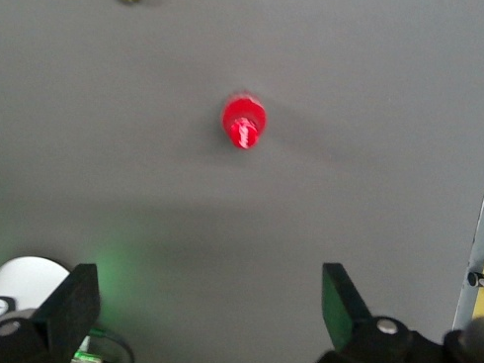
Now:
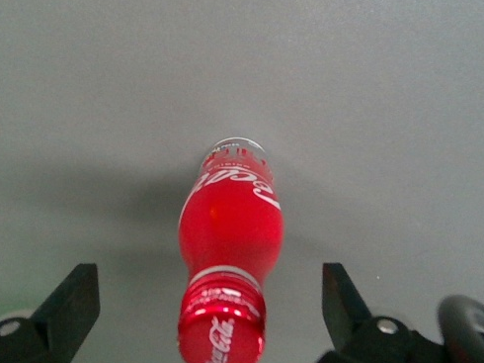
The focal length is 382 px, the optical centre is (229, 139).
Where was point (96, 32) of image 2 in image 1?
[159, 43]
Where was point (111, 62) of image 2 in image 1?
[168, 58]
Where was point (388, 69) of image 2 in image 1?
[314, 41]
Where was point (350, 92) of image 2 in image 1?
[296, 56]
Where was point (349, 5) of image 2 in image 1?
[288, 10]
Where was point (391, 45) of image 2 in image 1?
[314, 28]
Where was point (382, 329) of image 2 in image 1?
on the gripper
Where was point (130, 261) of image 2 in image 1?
[191, 166]
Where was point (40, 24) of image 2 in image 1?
[129, 42]
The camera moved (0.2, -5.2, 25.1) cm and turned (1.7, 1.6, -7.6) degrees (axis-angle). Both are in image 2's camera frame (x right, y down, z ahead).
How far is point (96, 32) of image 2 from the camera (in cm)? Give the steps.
In image 1: (159, 43)
Lens distortion: small
Without the rotation = (159, 43) rotated by (-1.7, -1.6, 7.6) degrees = (161, 45)
Shift in x = 161 − 96 = 65 px
Pixels from centre = 161 − 229 = -68 px
Depth = (focal length × move right − pixels from centre × move ahead) ÷ shift = (382 × 0.2 − (-68) × 25.1) ÷ 65 = (76.4 − (-1706.8)) ÷ 65 = 1783.2 ÷ 65 = 27.4 cm
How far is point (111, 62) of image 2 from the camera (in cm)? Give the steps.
In image 1: (168, 58)
Lens distortion: small
Without the rotation = (168, 58) rotated by (-1.7, -1.6, 7.6) degrees = (168, 61)
Shift in x = 168 − 111 = 57 px
Pixels from centre = 168 − 229 = -61 px
Depth = (focal length × move right − pixels from centre × move ahead) ÷ shift = (382 × 0.2 − (-61) × 25.1) ÷ 57 = (76.4 − (-1531.1)) ÷ 57 = 1607.5 ÷ 57 = 28.2 cm
